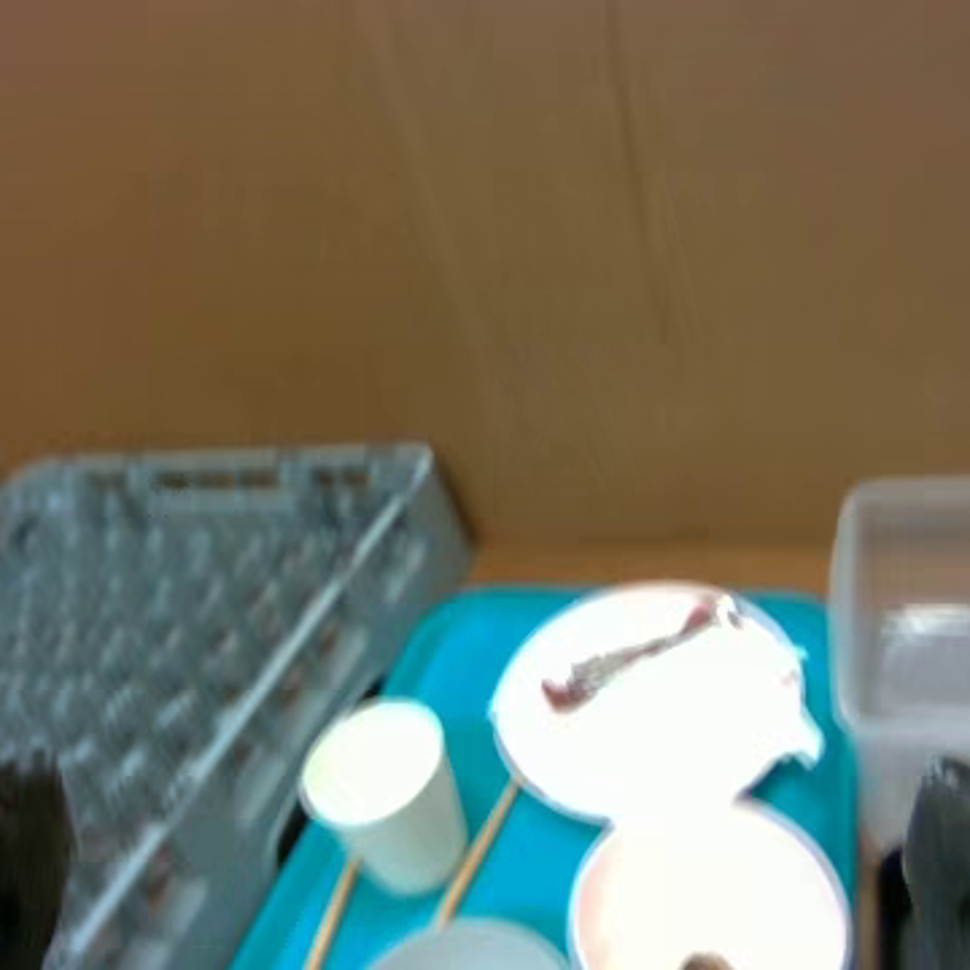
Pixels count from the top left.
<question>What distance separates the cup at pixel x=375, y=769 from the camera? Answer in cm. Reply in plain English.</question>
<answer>46.6 centimetres from the camera.</answer>
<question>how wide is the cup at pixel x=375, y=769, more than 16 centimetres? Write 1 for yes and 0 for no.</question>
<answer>0</answer>
